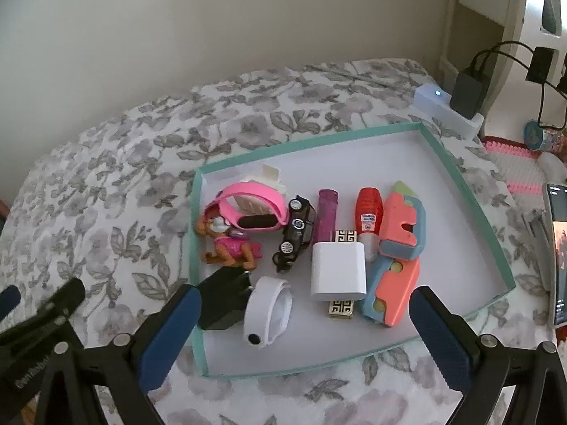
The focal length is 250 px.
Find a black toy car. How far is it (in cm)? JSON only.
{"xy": [297, 233], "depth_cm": 22.0}
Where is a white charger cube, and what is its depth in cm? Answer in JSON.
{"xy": [338, 263], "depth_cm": 18.6}
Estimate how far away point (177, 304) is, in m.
0.083
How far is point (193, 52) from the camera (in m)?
0.432
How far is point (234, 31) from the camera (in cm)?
41.1
